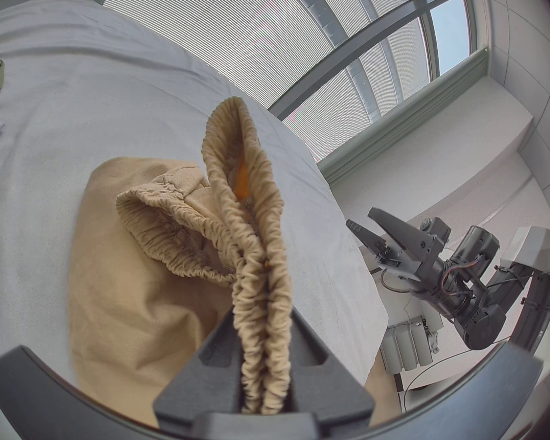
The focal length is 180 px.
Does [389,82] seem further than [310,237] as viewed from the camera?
Yes

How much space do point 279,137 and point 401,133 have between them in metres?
1.520

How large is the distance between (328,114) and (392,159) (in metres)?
0.915

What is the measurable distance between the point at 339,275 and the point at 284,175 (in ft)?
1.230

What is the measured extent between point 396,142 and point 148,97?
2.138 metres

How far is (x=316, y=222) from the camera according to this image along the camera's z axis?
596 mm

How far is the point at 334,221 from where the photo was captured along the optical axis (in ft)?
2.631

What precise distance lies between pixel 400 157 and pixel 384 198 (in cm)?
48.0

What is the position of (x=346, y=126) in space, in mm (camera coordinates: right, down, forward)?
(666, -836, 1408)

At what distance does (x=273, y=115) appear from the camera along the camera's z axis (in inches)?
46.41

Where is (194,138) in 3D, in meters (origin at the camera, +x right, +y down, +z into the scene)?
(-0.163, -0.167, 0.311)

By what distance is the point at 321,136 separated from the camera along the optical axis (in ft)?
4.742

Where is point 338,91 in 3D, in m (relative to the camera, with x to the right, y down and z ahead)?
(0.509, -0.973, 1.104)

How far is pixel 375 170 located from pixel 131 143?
2.033 metres

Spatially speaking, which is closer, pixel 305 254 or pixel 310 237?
pixel 305 254

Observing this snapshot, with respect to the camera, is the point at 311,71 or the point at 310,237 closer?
the point at 310,237

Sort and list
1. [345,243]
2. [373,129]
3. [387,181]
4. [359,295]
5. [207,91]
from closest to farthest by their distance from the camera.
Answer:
[207,91], [359,295], [345,243], [373,129], [387,181]

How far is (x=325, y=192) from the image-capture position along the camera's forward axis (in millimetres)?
991

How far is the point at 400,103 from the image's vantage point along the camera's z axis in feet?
4.035

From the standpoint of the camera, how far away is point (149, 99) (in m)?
0.253

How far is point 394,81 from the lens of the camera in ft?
3.602

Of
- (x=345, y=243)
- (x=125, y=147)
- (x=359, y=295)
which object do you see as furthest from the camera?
(x=345, y=243)

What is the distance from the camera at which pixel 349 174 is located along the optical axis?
71.91 inches
